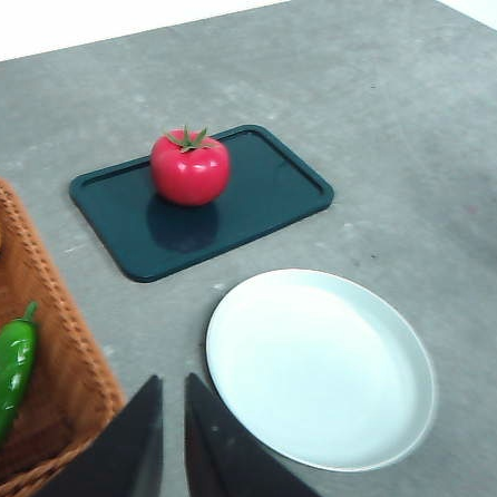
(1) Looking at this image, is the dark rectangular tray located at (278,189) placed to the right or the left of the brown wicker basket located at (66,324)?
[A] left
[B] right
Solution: [B]
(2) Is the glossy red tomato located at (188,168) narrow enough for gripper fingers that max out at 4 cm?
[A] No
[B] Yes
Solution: [A]
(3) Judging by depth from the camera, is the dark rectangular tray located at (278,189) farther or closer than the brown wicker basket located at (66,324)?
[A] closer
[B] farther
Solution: [B]
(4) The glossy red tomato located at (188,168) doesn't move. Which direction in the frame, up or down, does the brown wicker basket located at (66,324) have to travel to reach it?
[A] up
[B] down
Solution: [A]
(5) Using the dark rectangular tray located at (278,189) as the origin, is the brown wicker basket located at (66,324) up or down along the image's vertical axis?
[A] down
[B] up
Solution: [A]
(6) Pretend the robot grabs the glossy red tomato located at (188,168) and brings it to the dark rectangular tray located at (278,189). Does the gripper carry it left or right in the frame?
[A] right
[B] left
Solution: [A]
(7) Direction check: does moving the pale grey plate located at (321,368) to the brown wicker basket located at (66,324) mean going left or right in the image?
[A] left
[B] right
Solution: [A]
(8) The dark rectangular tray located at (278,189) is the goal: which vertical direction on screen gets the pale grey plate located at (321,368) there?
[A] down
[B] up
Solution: [B]
